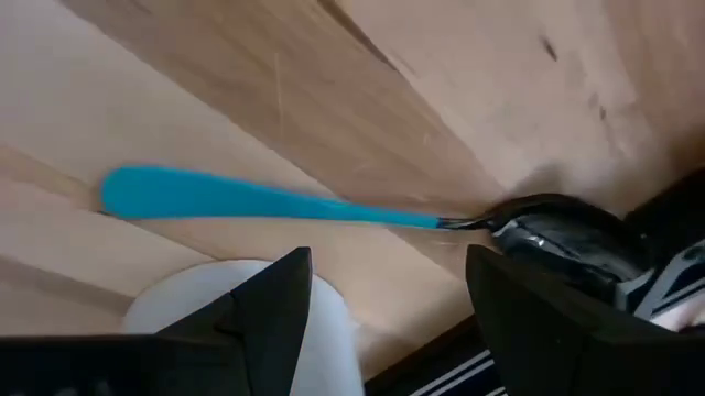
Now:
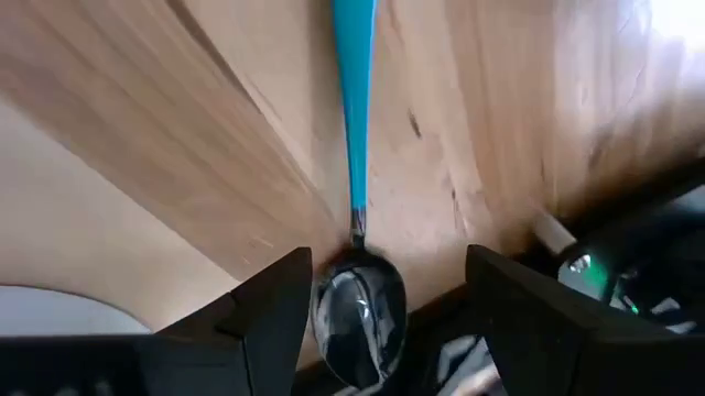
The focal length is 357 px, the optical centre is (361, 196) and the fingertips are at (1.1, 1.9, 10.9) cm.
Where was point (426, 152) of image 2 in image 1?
[566, 73]
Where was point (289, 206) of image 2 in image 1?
[436, 159]
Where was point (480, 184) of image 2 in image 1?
[635, 94]
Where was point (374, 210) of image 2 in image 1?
[518, 147]
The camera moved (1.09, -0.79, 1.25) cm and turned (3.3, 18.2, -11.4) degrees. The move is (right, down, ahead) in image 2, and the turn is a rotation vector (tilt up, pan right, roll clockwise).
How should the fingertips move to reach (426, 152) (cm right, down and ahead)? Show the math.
Match in image 1: (566, 73)
Lens distortion: small
With the camera's turn undone = (566, 73) rotated by (-3.3, -18.2, 11.4) degrees = (448, 135)
Parallax in x = 448 - 426 = 22 px
Pixels from centre = 448 - 361 = 87 px
Depth = (focal length * move right - pixels from centre * move ahead) / parallax = (357 * 1.09 - 87 * 1.25) / 22 = (389.13 - 108.75) / 22 = 280.38 / 22 = 12.7 cm
Right of the camera = (x - centre x) * depth / focal length = (426 - 361) * 12.7 / 357 = 2.3 cm
Down from the camera = (y - centre y) * depth / focal length = (152 - 196) * 12.7 / 357 = -1.6 cm
From the fingertips = (right, down, depth) - fingertips = (2.3, -1.6, 12.7) - (1.1, 1.9, 10.9) = (1.2, -3.5, 1.8) cm
Is that point where the fingertips would close? no
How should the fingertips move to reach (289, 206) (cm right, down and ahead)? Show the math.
Match in image 1: (436, 159)
Lens distortion: small
With the camera's turn undone = (436, 159) rotated by (-3.3, -18.2, 11.4) degrees = (326, 184)
Parallax in x = 326 - 289 = 37 px
Pixels from centre = 326 - 361 = -35 px
Depth = (focal length * move right - pixels from centre * move ahead) / parallax = (357 * 1.09 - (-35) * 1.25) / 37 = (389.13 - (-43.75)) / 37 = 432.88 / 37 = 11.7 cm
Right of the camera = (x - centre x) * depth / focal length = (289 - 361) * 11.7 / 357 = -2.4 cm
Down from the camera = (y - centre y) * depth / focal length = (206 - 196) * 11.7 / 357 = 0.3 cm
From the fingertips = (right, down, depth) - fingertips = (-2.4, 0.3, 11.7) - (1.1, 1.9, 10.9) = (-3.5, -1.6, 0.8) cm
Is that point where the fingertips would close? maybe
